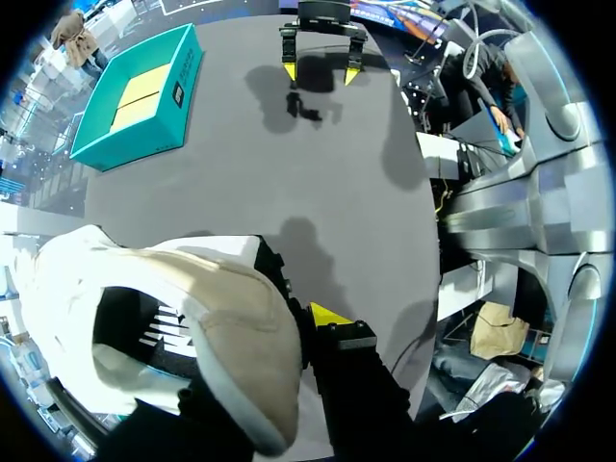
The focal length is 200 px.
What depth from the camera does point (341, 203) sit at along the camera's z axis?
422 mm

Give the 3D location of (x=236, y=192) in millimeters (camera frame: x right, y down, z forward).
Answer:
(-133, -79, 396)

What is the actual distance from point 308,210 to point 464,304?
36.02 inches

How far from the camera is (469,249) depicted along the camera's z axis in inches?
25.08

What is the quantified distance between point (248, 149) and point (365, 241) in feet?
1.045

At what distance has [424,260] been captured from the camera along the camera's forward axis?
1.445ft

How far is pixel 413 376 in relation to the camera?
1.371ft

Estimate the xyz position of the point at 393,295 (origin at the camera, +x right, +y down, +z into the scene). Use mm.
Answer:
(213, 152, 423)

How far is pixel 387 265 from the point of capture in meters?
0.426

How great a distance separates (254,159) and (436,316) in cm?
61.1

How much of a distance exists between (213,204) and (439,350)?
6.561ft

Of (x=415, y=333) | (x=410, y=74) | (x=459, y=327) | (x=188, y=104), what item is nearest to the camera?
(x=188, y=104)

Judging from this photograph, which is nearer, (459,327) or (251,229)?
(251,229)

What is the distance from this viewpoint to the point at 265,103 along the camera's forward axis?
16.37 inches

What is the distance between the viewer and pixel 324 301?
404 mm

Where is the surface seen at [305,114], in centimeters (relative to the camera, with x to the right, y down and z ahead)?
(0.9, -27.5, 42.6)

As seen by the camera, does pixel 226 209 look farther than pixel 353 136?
No

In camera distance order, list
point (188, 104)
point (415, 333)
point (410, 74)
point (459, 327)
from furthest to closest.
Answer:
1. point (410, 74)
2. point (459, 327)
3. point (415, 333)
4. point (188, 104)

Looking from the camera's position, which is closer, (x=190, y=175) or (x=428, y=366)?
(x=190, y=175)

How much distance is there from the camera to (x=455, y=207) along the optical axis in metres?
0.657

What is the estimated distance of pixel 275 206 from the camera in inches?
15.91

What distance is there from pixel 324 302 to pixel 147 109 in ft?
1.950

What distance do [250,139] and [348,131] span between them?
229 mm
